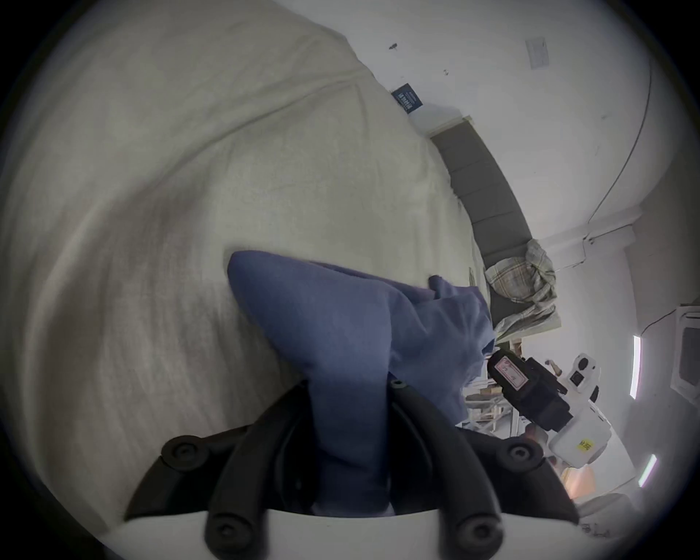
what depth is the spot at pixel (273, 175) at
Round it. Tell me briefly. Approximately 11 centimetres.
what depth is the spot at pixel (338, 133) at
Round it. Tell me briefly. Approximately 18 centimetres.
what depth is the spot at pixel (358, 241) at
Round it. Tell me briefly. Approximately 16 centimetres.
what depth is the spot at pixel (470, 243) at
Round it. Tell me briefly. Approximately 73 centimetres.
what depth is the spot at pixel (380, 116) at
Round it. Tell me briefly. Approximately 31 centimetres.
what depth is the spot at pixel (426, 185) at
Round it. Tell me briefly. Approximately 41 centimetres.
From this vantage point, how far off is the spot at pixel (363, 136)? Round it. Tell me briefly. Somewhere near 22 centimetres.
